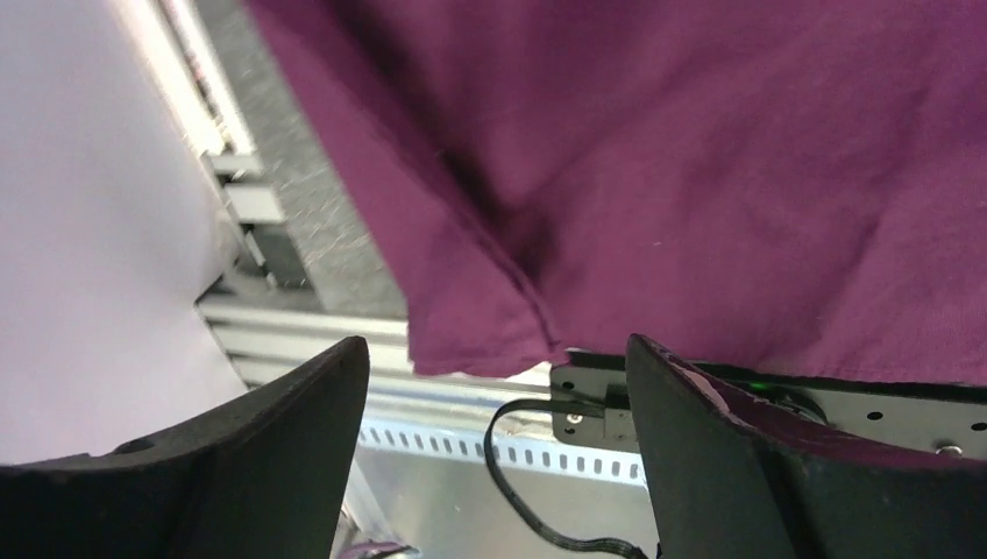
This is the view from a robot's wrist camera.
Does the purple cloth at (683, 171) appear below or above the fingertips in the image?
Above.
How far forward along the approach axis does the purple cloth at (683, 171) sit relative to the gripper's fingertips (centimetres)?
6.6 centimetres.
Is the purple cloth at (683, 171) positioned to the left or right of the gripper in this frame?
Right.
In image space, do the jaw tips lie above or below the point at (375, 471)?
Above.
